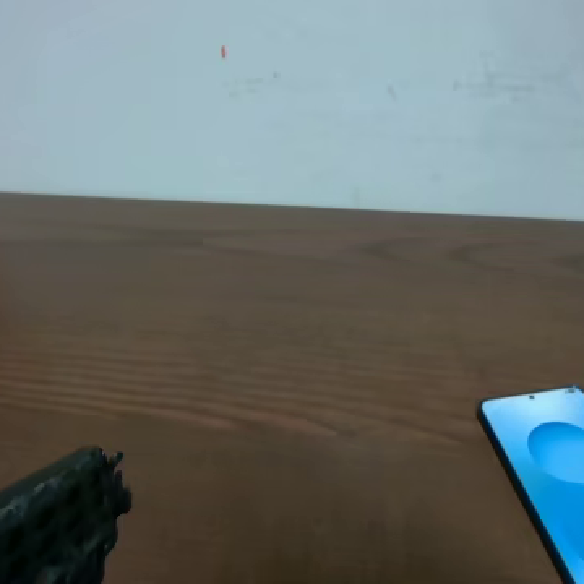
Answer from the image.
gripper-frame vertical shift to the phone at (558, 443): down 143 mm
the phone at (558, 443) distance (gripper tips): 248 mm
